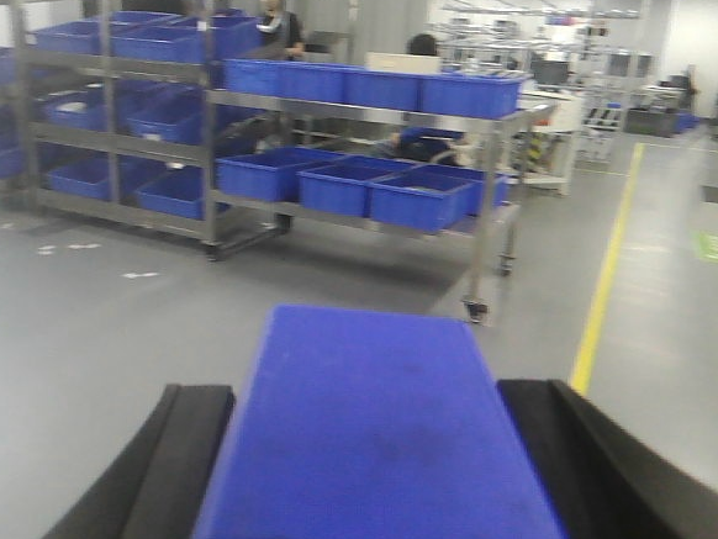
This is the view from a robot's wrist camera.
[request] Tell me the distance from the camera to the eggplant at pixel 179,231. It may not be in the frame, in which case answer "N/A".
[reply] N/A
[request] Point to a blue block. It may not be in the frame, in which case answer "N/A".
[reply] 378,450
